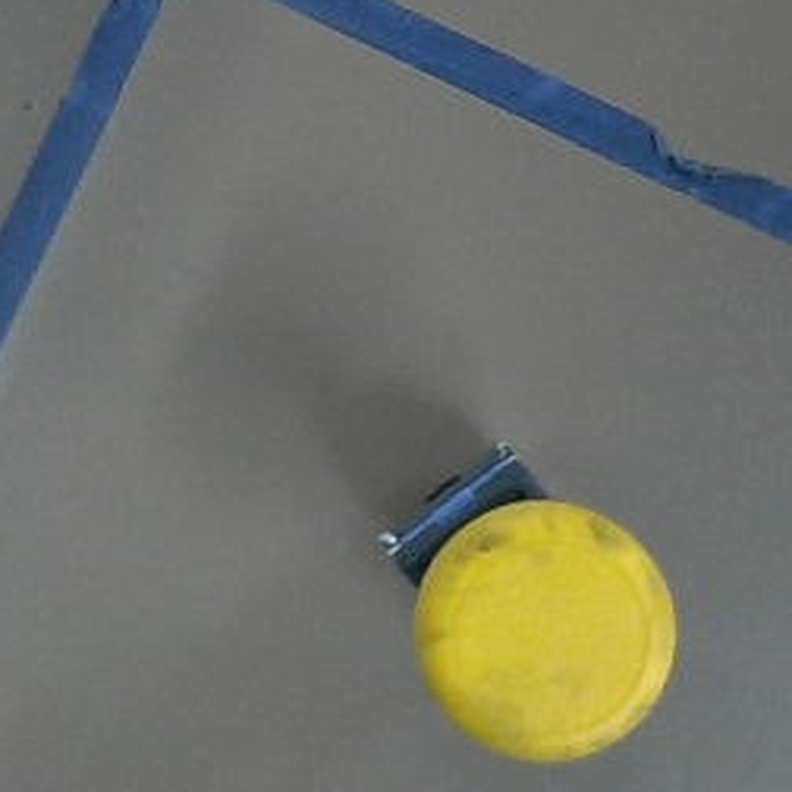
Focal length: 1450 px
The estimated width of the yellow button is 3.8 centimeters.
